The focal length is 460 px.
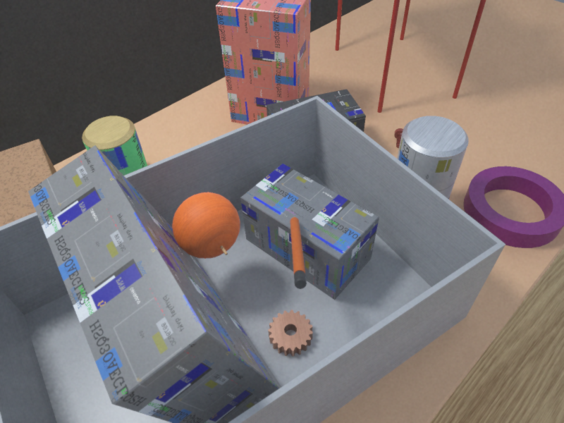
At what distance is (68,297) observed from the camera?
0.49 m

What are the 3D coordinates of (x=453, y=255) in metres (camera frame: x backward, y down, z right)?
(-0.430, 0.041, 0.161)

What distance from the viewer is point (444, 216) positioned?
0.42 metres

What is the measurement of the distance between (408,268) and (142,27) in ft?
1.92

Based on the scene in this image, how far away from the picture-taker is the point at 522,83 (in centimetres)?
73.7

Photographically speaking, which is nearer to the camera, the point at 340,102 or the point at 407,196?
the point at 407,196

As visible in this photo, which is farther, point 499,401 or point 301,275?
point 499,401

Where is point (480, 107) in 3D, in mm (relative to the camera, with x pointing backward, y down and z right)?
(-697, -159, 303)

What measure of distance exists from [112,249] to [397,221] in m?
0.29

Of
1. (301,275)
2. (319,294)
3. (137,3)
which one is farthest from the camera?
(137,3)

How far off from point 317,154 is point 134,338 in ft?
1.19

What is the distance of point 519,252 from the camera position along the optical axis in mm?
515

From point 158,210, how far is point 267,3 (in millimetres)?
285

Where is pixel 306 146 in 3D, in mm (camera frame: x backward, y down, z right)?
(-561, -79, 30)

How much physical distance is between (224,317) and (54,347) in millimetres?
200

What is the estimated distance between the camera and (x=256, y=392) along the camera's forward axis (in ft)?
1.18

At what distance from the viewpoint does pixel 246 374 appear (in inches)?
12.81

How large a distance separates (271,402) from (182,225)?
17.6cm

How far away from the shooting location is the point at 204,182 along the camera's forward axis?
50.1cm

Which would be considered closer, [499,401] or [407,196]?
[407,196]

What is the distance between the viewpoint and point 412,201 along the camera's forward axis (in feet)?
1.47

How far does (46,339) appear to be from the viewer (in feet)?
1.50

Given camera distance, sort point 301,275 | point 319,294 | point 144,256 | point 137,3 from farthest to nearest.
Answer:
point 137,3
point 319,294
point 301,275
point 144,256
